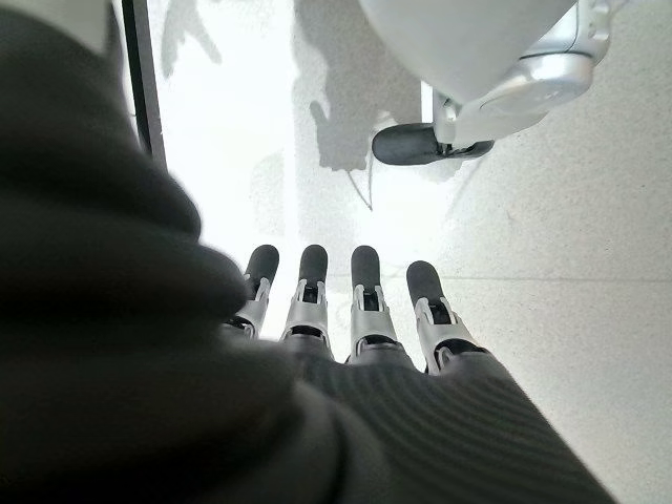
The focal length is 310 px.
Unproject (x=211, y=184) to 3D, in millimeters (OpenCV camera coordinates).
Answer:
(-198, -142, 624)

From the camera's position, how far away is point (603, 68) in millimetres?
446

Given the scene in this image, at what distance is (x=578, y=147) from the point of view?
1.562 ft

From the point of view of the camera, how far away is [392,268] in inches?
23.04

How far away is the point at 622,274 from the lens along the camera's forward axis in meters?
0.501

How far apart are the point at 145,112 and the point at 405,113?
1.491 ft

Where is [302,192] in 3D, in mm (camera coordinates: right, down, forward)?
(-14, -121, 600)

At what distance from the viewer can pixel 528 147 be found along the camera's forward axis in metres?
0.491

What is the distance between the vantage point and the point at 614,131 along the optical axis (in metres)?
0.462

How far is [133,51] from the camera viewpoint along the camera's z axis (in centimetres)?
51.6

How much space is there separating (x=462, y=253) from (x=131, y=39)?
0.666 meters

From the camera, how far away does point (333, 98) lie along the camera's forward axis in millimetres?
549

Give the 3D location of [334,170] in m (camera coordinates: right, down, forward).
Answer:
(0.045, -0.157, 0.577)

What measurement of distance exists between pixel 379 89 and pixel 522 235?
0.343 metres

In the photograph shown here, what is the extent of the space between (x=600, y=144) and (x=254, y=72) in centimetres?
57.6

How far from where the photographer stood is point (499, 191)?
1.685 ft

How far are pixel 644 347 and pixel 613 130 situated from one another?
14.47 inches

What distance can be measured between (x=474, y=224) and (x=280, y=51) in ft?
1.485
